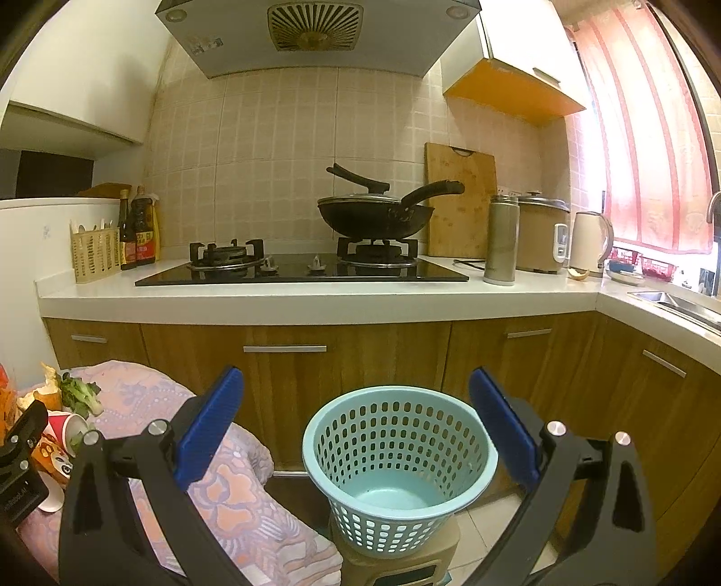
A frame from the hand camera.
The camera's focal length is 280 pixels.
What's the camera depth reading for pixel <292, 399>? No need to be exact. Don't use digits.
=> four hundred eighty-three millimetres
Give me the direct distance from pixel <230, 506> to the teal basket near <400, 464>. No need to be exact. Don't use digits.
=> three hundred ninety-seven millimetres
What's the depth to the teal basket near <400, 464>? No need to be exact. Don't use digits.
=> four hundred seventy-five millimetres
